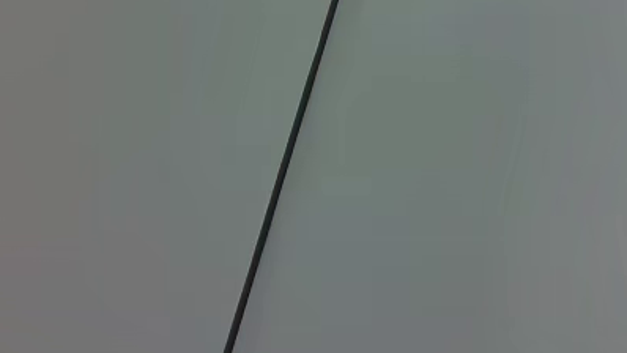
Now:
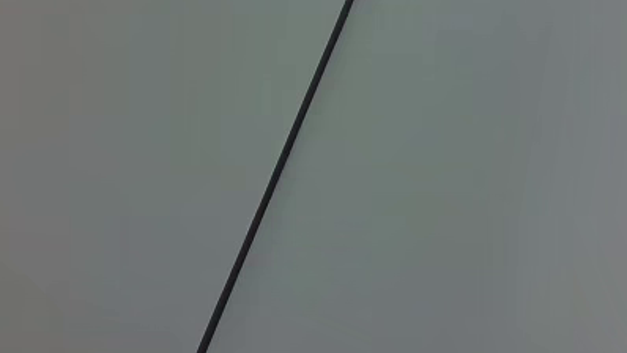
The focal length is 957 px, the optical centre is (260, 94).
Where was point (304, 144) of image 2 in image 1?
[282, 217]
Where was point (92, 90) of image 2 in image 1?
[63, 188]
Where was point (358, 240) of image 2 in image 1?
[346, 309]
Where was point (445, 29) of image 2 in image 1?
[409, 86]
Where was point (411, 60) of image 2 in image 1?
[380, 121]
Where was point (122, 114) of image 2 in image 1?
[96, 209]
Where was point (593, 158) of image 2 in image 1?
[571, 199]
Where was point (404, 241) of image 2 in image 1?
[392, 306]
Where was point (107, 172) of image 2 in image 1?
[86, 270]
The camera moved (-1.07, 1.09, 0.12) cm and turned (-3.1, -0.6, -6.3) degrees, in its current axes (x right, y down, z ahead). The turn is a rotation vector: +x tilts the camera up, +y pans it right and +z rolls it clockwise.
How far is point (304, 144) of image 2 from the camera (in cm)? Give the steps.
Match in image 1: (282, 217)
Lens distortion: small
Corrected for the turn = (282, 217) rotated by (3.1, 0.6, 6.3) degrees = (281, 167)
Parallax in x = 281 − 304 = -23 px
Pixels from centre = 281 − 260 = 21 px
Depth = (focal length × move right − pixels from centre × move ahead) / parallax = (957 × (-1.07) − 21 × 0.12) / (-23) = (-1023.99 − 2.52) / (-23) = -1026.51 / (-23) = 44.6 cm
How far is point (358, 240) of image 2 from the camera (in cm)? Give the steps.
Match in image 1: (346, 309)
Lens distortion: small
Corrected for the turn = (346, 309) rotated by (3.1, 0.6, 6.3) degrees = (334, 264)
Parallax in x = 334 − 358 = -24 px
Pixels from centre = 334 − 260 = 74 px
Depth = (focal length × move right − pixels from centre × move ahead) / parallax = (957 × (-1.07) − 74 × 0.12) / (-24) = (-1023.99 − 8.88) / (-24) = -1032.87 / (-24) = 43.0 cm
